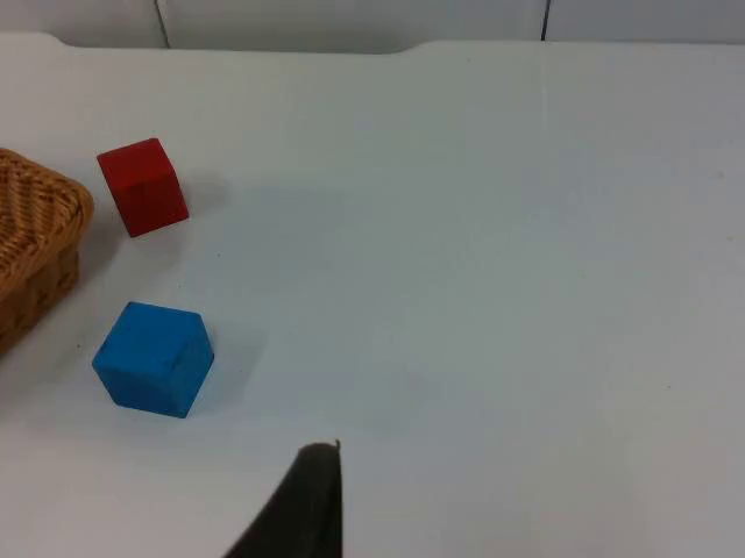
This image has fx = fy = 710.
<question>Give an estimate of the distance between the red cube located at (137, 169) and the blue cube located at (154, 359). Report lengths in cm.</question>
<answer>18.2</answer>
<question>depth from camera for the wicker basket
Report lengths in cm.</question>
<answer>52.0</answer>
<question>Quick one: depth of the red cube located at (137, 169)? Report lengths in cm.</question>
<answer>53.8</answer>
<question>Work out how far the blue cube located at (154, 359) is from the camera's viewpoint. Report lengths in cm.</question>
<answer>42.4</answer>
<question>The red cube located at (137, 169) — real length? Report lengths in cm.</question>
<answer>6.6</answer>
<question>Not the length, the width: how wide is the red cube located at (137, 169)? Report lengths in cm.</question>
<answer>4.7</answer>
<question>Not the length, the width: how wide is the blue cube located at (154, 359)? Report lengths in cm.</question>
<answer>7.0</answer>
